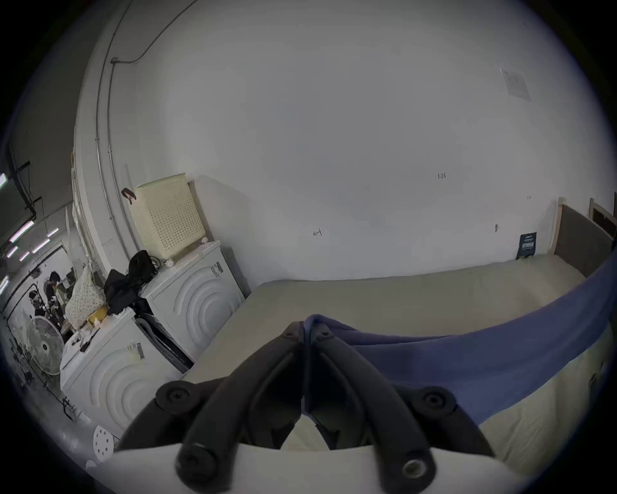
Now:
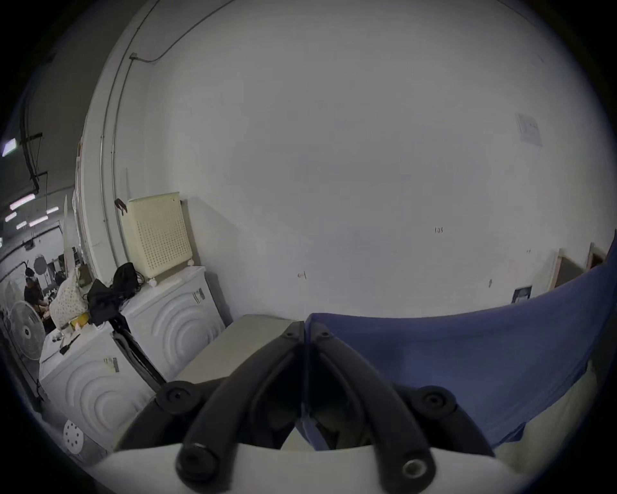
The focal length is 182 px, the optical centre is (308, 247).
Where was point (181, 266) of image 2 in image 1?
[195, 244]
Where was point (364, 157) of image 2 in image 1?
[364, 114]
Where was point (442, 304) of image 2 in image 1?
[453, 249]
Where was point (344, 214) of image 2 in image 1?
[352, 167]
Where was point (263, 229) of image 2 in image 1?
[275, 192]
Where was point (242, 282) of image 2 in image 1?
[258, 250]
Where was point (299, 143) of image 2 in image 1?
[301, 107]
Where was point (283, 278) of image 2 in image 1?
[299, 238]
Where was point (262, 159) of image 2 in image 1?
[266, 127]
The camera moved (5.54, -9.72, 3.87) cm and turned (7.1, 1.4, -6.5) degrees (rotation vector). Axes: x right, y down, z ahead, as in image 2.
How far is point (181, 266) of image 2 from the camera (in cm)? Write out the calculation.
Same point in image 1: (195, 244)
Lens distortion: too large to triangulate
Depth ≈ 96.9 cm
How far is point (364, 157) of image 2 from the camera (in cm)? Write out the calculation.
Same point in image 1: (364, 114)
Lens distortion: too large to triangulate
Depth ≈ 64.4 cm
